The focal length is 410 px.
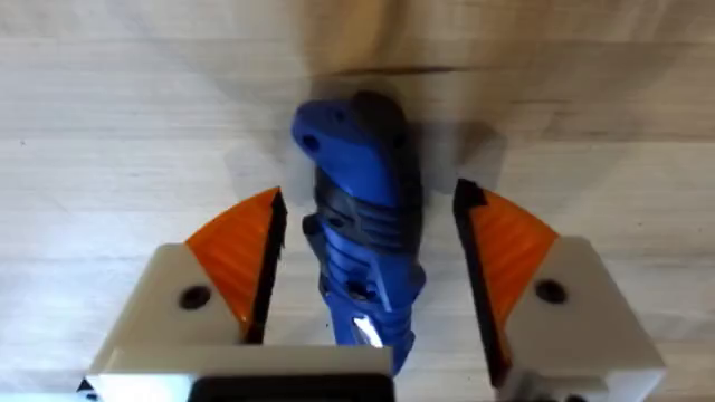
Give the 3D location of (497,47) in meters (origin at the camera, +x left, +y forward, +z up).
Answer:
(-0.056, 0.168, 0.061)

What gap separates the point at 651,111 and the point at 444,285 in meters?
0.15

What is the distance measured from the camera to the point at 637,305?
27.9 centimetres

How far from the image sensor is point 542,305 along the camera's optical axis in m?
0.11

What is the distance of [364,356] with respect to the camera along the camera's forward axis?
0.10m

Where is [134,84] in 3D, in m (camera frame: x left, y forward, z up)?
(0.100, 0.179, 0.049)

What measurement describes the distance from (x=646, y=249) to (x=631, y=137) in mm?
87

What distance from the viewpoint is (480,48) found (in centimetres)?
16.9

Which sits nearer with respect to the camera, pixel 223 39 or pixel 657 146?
pixel 223 39

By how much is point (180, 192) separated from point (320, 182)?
7.7 cm

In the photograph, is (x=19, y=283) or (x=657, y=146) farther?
(x=19, y=283)

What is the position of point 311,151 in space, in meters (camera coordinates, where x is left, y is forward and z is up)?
(0.024, 0.192, 0.021)

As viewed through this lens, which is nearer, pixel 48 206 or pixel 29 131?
pixel 29 131

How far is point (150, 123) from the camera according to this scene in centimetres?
19.1

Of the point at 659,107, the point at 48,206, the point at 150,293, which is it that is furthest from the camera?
the point at 48,206

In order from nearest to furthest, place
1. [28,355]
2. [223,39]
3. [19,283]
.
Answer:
[223,39] → [19,283] → [28,355]

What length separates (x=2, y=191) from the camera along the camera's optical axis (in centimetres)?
21.4

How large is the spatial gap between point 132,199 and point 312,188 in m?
0.10

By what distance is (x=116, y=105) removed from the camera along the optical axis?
0.606ft

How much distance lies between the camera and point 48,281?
0.26 m

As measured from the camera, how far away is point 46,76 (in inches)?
6.94

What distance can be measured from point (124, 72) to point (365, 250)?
0.443ft

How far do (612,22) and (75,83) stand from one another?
227 mm
